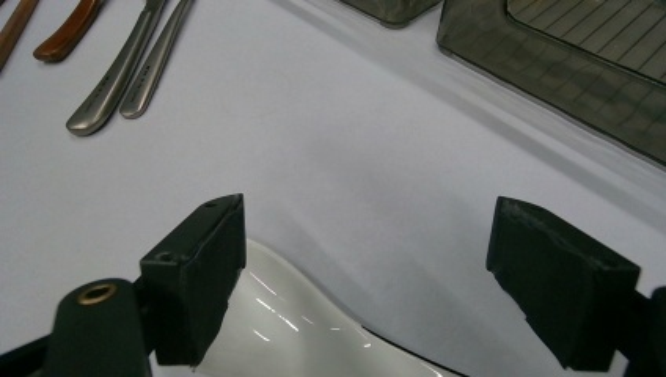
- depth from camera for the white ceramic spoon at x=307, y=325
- Its depth is about 11.4 cm.
